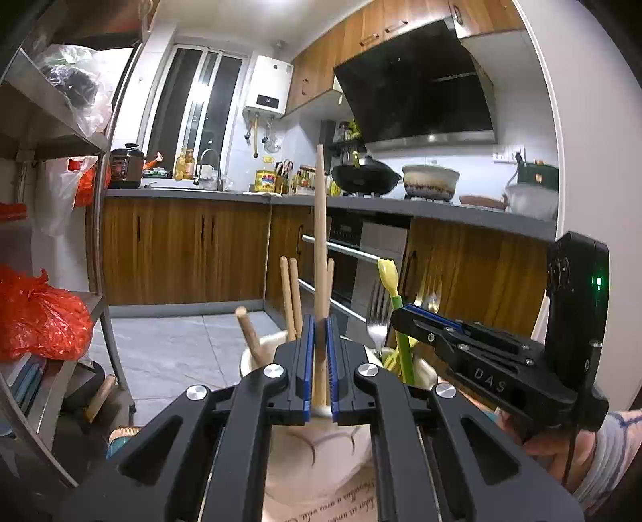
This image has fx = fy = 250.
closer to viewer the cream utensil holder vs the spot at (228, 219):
the cream utensil holder
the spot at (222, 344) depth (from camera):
1.213m
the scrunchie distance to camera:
no scrunchie in this image
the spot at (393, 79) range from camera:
1.006m
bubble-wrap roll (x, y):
not in this picture
